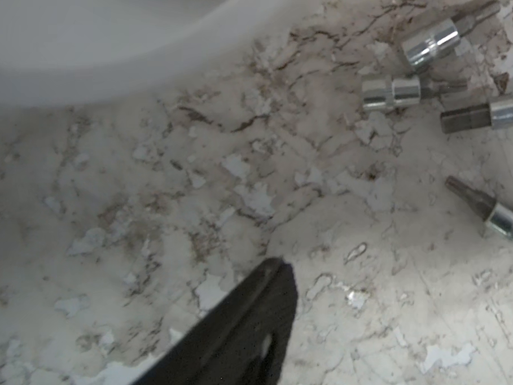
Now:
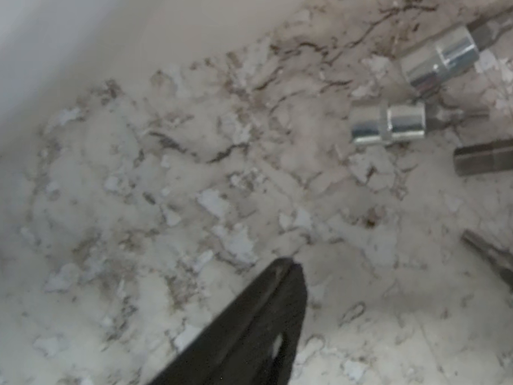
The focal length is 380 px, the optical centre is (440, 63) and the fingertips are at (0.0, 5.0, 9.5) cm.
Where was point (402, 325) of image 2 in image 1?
[397, 258]
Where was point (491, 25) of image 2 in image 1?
[468, 18]
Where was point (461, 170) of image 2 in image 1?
[447, 128]
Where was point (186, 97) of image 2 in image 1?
[214, 77]
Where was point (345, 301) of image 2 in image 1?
[350, 242]
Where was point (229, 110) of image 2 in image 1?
[253, 87]
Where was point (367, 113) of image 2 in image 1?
[375, 84]
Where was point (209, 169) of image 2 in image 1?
[232, 137]
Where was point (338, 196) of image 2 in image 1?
[345, 155]
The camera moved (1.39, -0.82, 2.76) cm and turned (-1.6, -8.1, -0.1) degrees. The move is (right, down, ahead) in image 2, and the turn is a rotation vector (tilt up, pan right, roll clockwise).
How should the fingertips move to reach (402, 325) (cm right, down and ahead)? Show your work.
Match in image 1: (397, 258)
Lens distortion: small
With the camera's turn undone = (397, 258) rotated by (1.6, 8.1, 0.1) degrees = (451, 244)
Disparity in y = 244 - 325 = -81 px
Pixels from centre = 244 - 63 = 181 px
Depth = (focal length * move down - pixels from centre * move ahead) / disparity = (380 * (-0.82) - 181 * 2.76) / (-81) = (-311.6 - 499.56) / (-81) = -811.16 / (-81) = 10.0 cm
Right of the camera: about -1.0 cm
Down from the camera: about 6.5 cm
Offset = (right, down, depth) - fingertips = (-1.0, 6.5, 10.0) - (0.0, 5.0, 9.5) = (-1.0, 1.5, 0.5) cm
Between the fingers? maybe
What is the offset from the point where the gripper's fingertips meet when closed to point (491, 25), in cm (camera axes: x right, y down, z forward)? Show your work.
Match in image 1: (468, 18)
Lens distortion: small
With the camera's turn undone = (468, 18) rotated by (1.6, 8.1, 0.1) degrees = (523, 6)
Disparity in x = 523 - 491 = 32 px
Pixels from centre = 523 - 440 = 83 px
Depth = (focal length * move right - pixels from centre * move ahead) / disparity = (380 * 1.39 - 83 * 2.76) / 32 = (528.2 - 229.08) / 32 = 299.12 / 32 = 9.3 cm
Right of the camera = (x - centre x) * depth / focal length = (491 - 440) * 9.3 / 380 = 1.2 cm
Down from the camera = (y - centre y) * depth / focal length = (25 - 63) * 9.3 / 380 = -0.9 cm
Offset = (right, down, depth) - fingertips = (1.2, -0.9, 9.3) - (0.0, 5.0, 9.5) = (1.2, -5.9, -0.2) cm
Between the fingers? no
